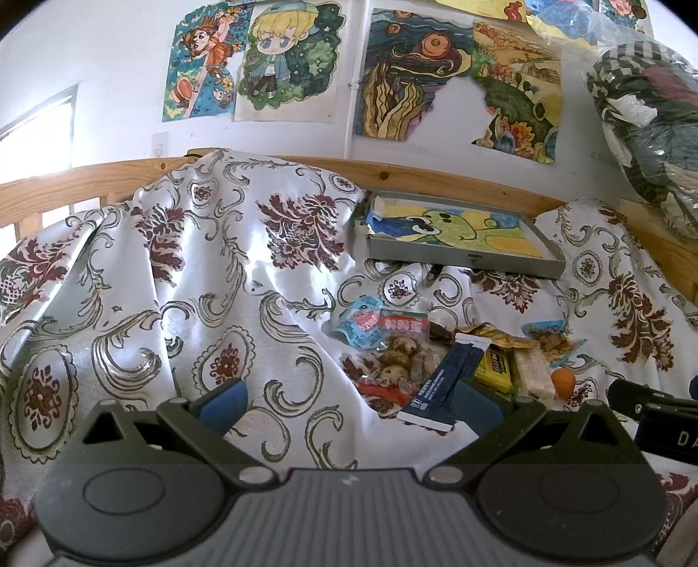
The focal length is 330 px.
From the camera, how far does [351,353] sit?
0.347 meters

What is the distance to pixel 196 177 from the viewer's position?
0.500m

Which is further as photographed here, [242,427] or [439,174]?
[439,174]

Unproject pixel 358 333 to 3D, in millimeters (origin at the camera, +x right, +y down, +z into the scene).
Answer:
(11, 58, 375)

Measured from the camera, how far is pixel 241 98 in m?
0.713

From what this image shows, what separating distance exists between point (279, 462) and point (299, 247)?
12.81 inches

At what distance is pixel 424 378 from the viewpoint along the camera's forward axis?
1.027ft

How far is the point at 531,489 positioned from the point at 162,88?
1079mm

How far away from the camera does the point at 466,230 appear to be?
62.6 cm

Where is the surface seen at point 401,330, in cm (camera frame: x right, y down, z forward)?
(6.4, 5.6, 38.5)

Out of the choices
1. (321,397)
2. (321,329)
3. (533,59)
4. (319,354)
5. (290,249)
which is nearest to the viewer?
(321,397)

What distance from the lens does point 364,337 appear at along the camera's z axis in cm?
37.4

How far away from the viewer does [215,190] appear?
0.481 metres

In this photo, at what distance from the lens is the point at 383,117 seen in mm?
707

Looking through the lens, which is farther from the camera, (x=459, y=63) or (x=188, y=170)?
(x=459, y=63)

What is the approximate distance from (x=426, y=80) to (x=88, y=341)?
81.7 centimetres

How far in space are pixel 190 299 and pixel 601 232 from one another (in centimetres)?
68.0

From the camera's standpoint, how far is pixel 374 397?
0.911 feet

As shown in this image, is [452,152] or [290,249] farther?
[452,152]

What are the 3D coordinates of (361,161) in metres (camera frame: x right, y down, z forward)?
(0.028, -0.276, 0.695)

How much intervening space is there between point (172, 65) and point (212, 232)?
0.703m

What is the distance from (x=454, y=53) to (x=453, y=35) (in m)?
0.057

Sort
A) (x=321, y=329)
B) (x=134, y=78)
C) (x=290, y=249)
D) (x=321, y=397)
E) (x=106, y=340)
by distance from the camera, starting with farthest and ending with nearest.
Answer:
(x=134, y=78)
(x=290, y=249)
(x=321, y=329)
(x=321, y=397)
(x=106, y=340)
